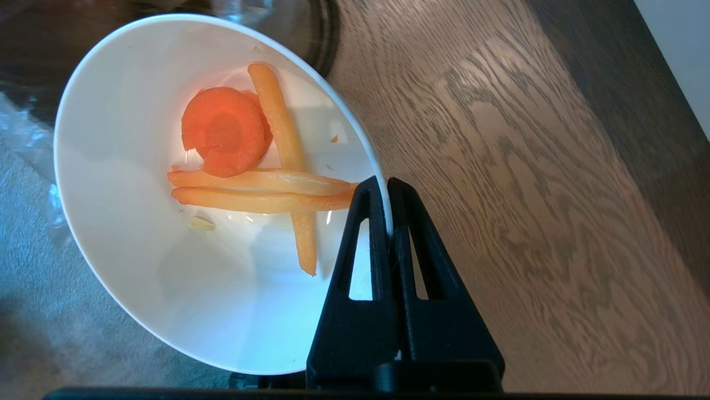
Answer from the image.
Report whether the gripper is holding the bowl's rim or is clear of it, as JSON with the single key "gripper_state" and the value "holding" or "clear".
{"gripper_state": "holding"}
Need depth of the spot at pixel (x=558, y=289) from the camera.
Approx. 23.5in.
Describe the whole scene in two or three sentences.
A black gripper is at the rim of a white bowl that has a few fry-like sticks and an orange, carrot-like slice inside. A wood-grain surface fills the right side of the view. On the left there is a bluish-grey carpet-like area, with some clear crinkled plastic and a dark object near the top.
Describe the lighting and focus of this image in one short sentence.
The light is moderate and the picture is a little soft, with darker areas near the top left and right.
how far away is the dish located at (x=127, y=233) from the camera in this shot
Approx. 5.6in.
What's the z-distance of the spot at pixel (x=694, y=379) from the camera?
Approx. 25.2in.
